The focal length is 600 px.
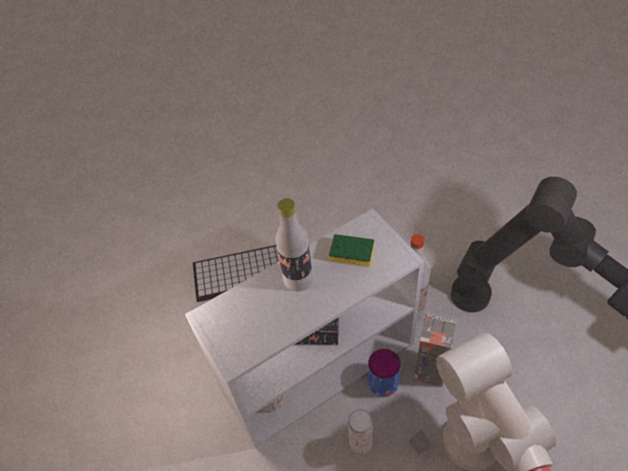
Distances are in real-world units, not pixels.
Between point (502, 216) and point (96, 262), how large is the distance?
118.5 cm

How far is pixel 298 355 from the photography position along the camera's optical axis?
1.304 metres

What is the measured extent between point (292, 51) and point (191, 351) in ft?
4.209

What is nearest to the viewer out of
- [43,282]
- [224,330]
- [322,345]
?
[224,330]

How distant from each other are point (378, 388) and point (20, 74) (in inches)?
73.81

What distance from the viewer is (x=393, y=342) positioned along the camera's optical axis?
149.9cm

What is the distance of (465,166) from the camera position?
6.124 feet

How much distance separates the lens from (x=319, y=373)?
57.59 inches

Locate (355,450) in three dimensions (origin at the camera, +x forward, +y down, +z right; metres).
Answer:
(1.336, 0.479, 0.092)

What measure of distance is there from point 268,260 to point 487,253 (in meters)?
0.608

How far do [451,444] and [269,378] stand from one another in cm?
42.7

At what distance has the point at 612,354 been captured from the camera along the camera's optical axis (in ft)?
4.763

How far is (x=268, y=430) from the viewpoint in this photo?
4.541 ft

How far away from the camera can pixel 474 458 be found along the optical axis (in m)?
1.292

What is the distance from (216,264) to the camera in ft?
5.530

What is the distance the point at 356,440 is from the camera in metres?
1.282

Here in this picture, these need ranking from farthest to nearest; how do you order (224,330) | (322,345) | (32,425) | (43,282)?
(43,282), (32,425), (322,345), (224,330)

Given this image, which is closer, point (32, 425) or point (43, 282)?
point (32, 425)

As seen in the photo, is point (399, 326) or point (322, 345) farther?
point (399, 326)

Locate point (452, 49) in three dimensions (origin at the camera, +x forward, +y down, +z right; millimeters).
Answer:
(2237, -693, 517)

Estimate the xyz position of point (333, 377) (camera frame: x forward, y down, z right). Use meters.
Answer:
(1.453, 0.346, 0.047)

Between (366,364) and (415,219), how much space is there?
491 millimetres
